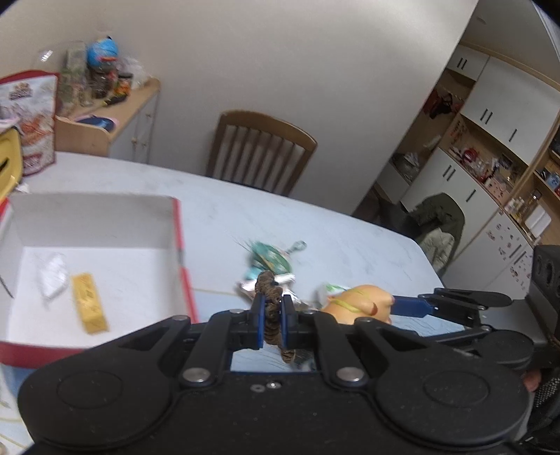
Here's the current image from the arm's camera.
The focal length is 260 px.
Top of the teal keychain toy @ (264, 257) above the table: 4.3 cm
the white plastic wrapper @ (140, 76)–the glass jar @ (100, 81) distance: 19.1 cm
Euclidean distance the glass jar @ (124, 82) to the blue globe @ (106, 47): 21.2 cm
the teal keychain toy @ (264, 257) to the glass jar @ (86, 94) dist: 80.9 cm
